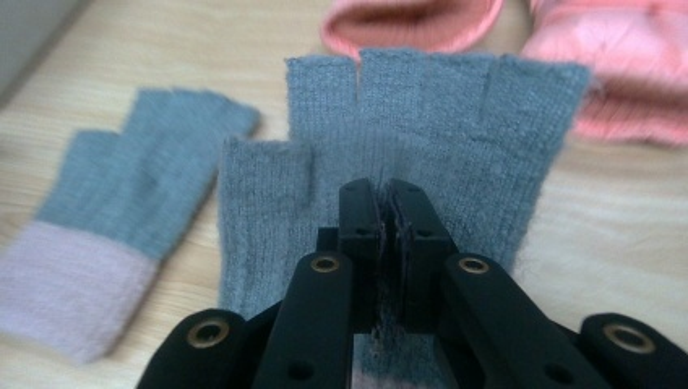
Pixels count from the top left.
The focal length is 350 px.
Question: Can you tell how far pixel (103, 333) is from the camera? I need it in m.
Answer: Somewhere near 0.171 meters.

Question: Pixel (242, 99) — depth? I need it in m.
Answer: Looks like 0.229 meters.

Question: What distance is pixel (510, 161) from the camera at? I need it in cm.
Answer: Around 10.6 centimeters.

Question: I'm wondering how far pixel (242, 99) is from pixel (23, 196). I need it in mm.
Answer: roughly 146 millimeters

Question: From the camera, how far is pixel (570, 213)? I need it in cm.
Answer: Estimated at 17.1 centimeters.

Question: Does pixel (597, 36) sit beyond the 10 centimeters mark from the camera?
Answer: Yes.

